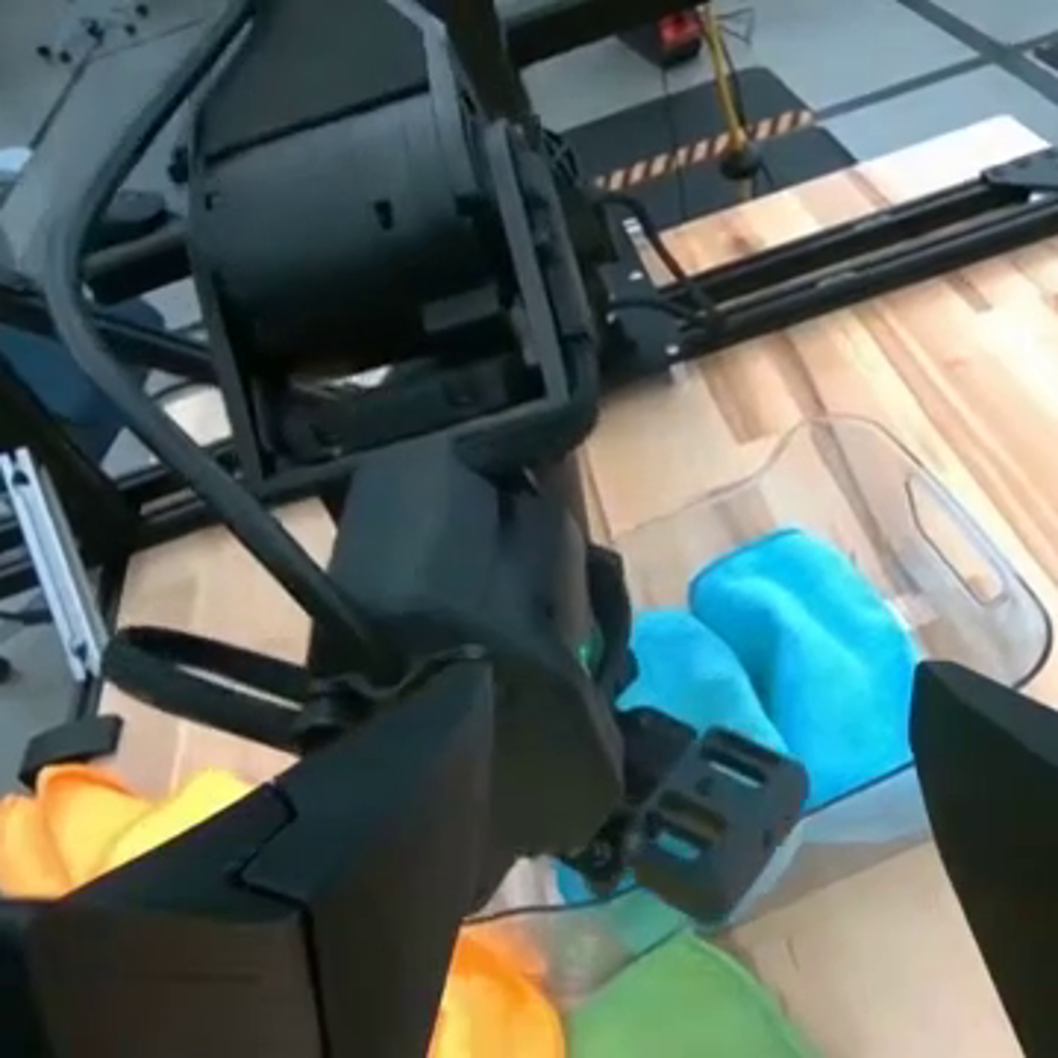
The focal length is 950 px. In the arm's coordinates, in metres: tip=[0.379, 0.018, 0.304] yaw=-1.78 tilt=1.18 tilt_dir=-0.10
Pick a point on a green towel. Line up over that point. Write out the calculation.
Green towel: at (683, 1009)
Going straight down, the gripper lands: below the image
Offset right in the image ≈ -0.066 m
Offset up in the image ≈ 0.075 m
Image right, in the arm's axes = (cos(yaw), sin(yaw)) = (cos(-1.78), sin(-1.78)) = (-0.208, -0.978)
Image up, in the arm's axes = (-sin(yaw), cos(yaw)) = (0.978, -0.208)
Move = offset right * image right + offset up * image up = -0.066 * (-0.208, -0.978) + 0.075 * (0.978, -0.208) = (0.087, 0.049) m
Target = tip + move = (0.379, 0.018) + (0.087, 0.049) = (0.466, 0.067) m
Length of the move = sqrt(0.087^2 + 0.049^2) = 0.100 m
Already lined up (within 0.02 m)? 0.100 >= 0.02, so no
